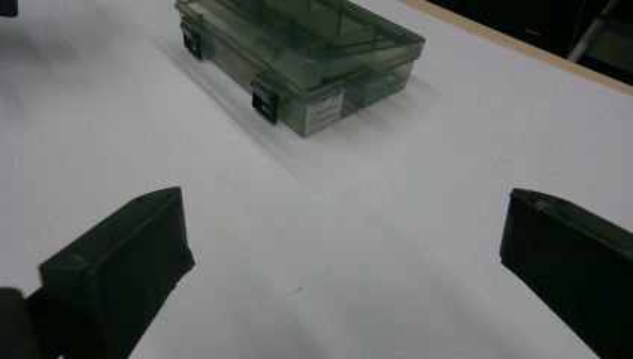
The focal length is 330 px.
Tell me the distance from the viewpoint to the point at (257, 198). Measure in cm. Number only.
20.2
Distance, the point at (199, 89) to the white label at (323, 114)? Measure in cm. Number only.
11.5
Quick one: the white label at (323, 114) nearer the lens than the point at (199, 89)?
Yes
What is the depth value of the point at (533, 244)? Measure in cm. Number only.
8.2
